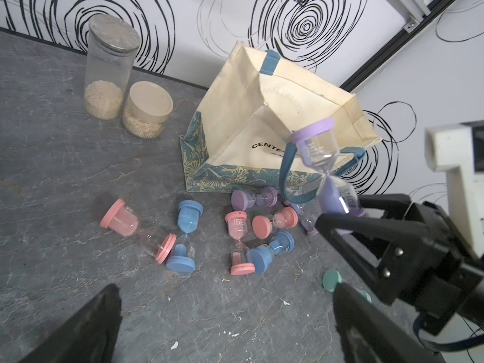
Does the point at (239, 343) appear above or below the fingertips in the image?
The point at (239, 343) appears below the fingertips in the image.
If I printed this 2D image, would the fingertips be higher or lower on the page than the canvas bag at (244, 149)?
In the 2D image, the fingertips appear lower than the canvas bag at (244, 149).
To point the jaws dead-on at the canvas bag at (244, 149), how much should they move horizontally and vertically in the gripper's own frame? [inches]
You'd move 1.3 in to the right and 3.0 in down.
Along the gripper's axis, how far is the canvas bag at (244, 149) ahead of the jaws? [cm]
30.2 cm forward.
